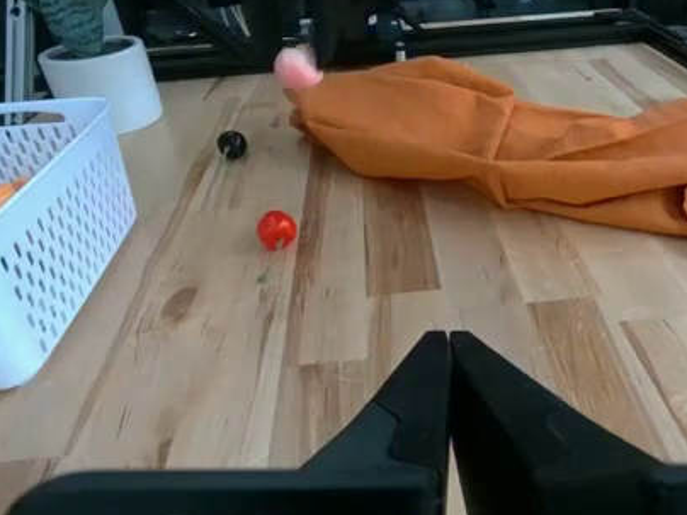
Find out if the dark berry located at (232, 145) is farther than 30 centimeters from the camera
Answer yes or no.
yes
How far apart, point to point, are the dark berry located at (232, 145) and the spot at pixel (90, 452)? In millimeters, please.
294 millimeters
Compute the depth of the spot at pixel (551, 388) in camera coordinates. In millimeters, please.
251 millimeters
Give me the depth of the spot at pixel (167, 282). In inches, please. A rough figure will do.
14 inches
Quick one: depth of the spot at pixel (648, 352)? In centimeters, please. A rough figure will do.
26 centimeters
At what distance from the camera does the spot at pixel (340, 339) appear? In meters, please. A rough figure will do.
0.29 meters
